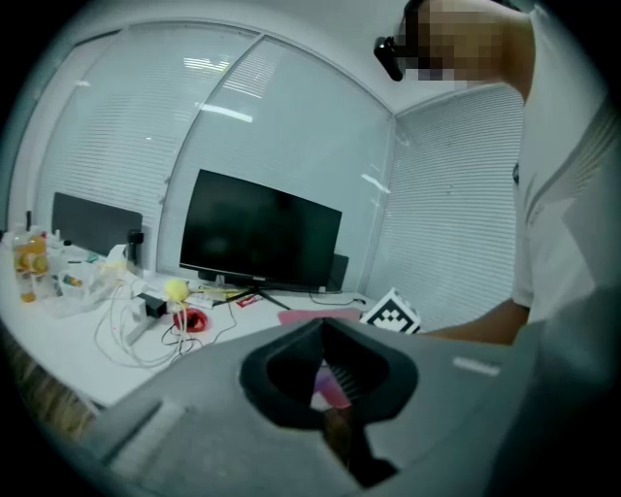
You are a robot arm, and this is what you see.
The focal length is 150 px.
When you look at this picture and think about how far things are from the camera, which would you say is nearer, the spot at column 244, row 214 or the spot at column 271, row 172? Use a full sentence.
Comparing the spot at column 244, row 214 and the spot at column 271, row 172, the smaller distance from the camera belongs to the spot at column 244, row 214.

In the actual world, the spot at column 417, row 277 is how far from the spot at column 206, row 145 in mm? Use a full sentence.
distance from the spot at column 417, row 277 to the spot at column 206, row 145 is roughly 1382 mm

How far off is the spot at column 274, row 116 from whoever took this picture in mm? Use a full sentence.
The scene depth at the spot at column 274, row 116 is 652 mm.

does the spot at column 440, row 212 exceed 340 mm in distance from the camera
yes

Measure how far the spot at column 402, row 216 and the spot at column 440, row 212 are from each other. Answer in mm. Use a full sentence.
A string stretched from the spot at column 402, row 216 to the spot at column 440, row 212 would measure 267 mm.

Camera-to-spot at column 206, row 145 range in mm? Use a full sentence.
The photo places the spot at column 206, row 145 at a depth of 535 mm.

